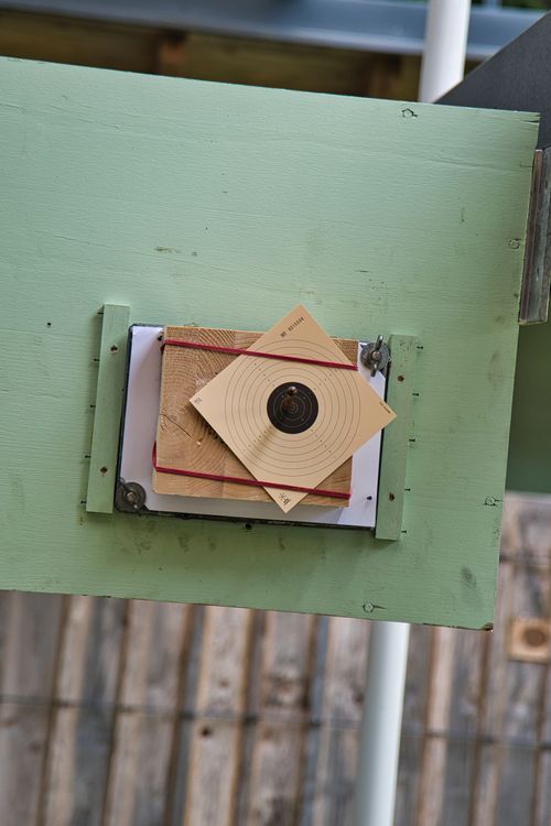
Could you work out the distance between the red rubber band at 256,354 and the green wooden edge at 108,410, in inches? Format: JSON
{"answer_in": 7.5}
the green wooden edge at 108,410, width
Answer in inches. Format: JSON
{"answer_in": 1.2}
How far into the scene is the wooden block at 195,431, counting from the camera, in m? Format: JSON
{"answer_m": 1.695}
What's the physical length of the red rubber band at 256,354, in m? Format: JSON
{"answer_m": 0.230}
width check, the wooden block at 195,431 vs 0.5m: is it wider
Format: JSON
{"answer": false}
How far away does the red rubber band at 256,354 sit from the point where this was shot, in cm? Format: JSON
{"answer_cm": 170.7}
